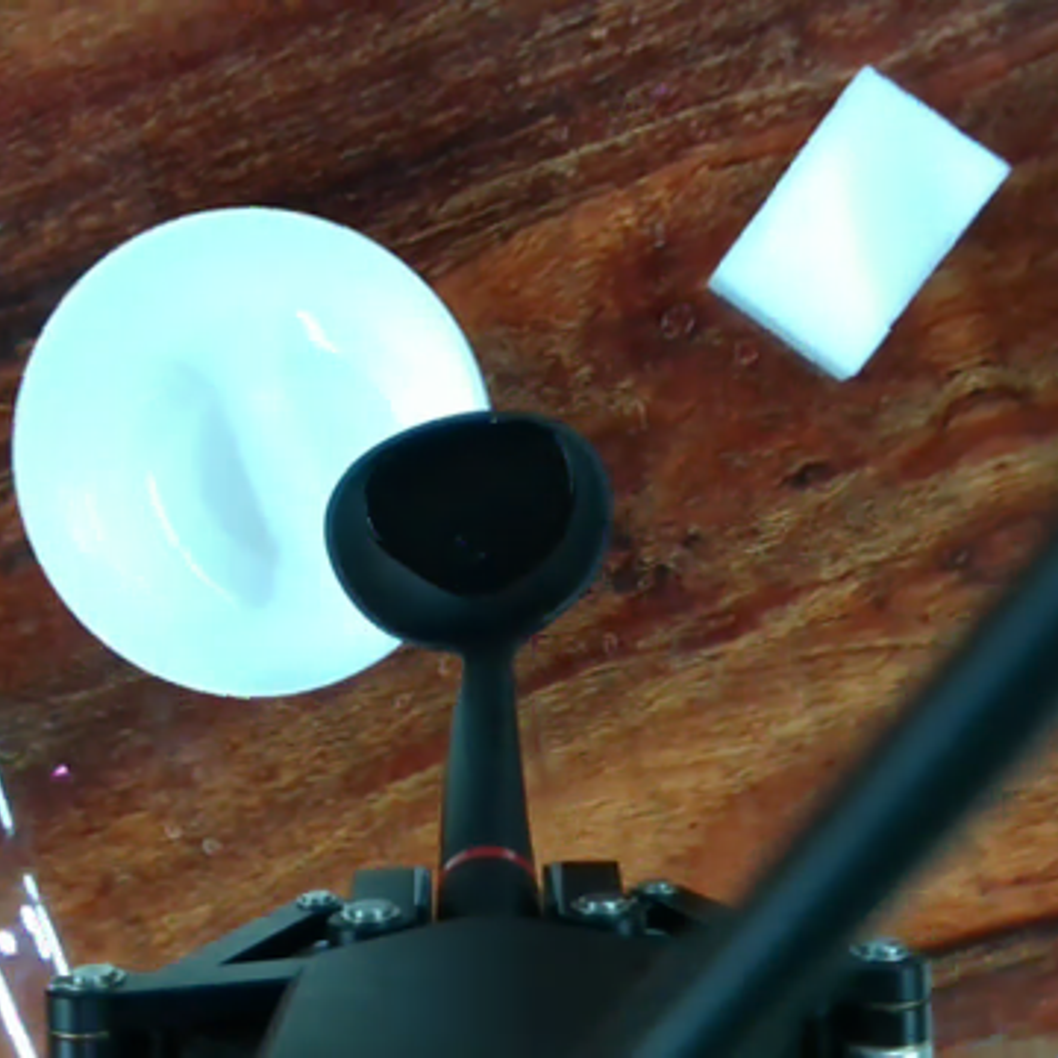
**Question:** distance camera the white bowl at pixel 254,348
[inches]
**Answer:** 22.3 in

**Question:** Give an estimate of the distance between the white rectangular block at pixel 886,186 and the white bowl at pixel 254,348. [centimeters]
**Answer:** 26.7 cm

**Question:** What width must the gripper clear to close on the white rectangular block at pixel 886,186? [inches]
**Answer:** 2.7 in

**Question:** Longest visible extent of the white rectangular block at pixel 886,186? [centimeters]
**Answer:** 10.3 cm

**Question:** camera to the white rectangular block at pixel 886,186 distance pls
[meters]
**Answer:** 0.525 m

